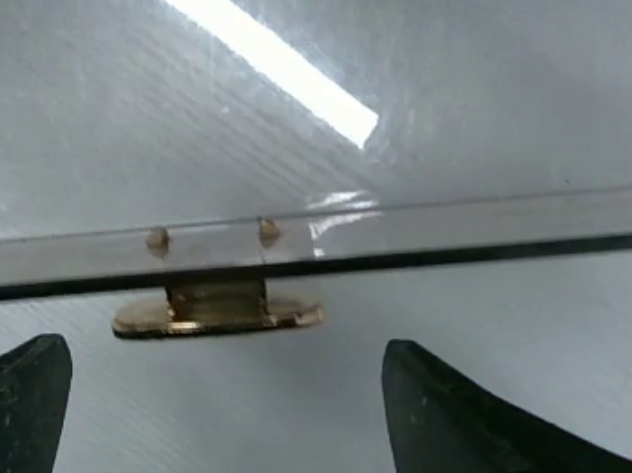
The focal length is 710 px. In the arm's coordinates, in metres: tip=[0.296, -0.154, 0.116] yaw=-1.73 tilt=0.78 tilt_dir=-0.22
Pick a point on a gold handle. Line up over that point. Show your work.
Gold handle: pixel (218, 312)
Spot straight below the gripper: (219, 291)
Gap right in the picture ≈ -0.001 m
Gap up in the picture ≈ -0.007 m
Picture right, in the arm's axes = (cos(yaw), sin(yaw)) = (cos(-1.73), sin(-1.73)) = (-0.159, -0.987)
Picture up, in the arm's axes = (-sin(yaw), cos(yaw)) = (0.987, -0.159)
Move = gap right · picture right + gap up · picture up = -0.001 · (-0.159, -0.987) + (-0.007) · (0.987, -0.159) = (-0.007, 0.002) m
Target = tip + move = (0.296, -0.154) + (-0.007, 0.002) = (0.289, -0.152) m
Distance to move = √((-0.007)² + 0.002²) = 0.007 m
Lined up already (within 0.02 m)? 0.007 < 0.02, so yes
